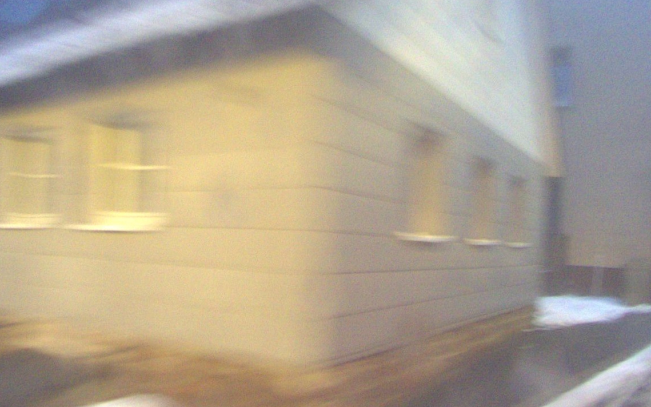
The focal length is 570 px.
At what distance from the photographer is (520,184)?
29.2ft

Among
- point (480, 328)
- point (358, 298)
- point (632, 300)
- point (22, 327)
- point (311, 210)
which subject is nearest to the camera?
point (311, 210)

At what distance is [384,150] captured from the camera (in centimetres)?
440

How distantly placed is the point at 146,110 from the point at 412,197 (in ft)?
7.63

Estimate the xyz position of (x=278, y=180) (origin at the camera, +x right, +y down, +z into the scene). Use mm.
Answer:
(-322, -145, 3781)

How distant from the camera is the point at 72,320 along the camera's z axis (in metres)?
4.83

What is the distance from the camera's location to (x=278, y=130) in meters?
3.81

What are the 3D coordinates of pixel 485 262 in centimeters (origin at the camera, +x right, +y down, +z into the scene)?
(181, 66, 678)

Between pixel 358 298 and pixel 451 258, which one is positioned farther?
pixel 451 258

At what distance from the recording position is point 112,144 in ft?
16.3

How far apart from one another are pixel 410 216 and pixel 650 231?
37.0 feet

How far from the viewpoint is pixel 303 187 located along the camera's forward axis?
3.68 m

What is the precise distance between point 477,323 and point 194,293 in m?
3.88

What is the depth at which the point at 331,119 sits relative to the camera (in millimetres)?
3718

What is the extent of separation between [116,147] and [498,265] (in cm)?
487

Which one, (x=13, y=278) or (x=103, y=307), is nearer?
(x=103, y=307)

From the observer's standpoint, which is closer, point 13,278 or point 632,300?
point 13,278

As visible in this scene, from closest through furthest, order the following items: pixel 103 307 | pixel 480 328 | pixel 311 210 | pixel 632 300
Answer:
pixel 311 210 < pixel 103 307 < pixel 480 328 < pixel 632 300

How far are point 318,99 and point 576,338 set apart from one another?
248 inches

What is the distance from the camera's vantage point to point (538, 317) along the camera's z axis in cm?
977

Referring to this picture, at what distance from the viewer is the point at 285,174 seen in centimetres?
376

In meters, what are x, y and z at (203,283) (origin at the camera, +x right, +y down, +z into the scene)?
(-0.89, 0.56, 4.05)

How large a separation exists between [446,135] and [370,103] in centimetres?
167
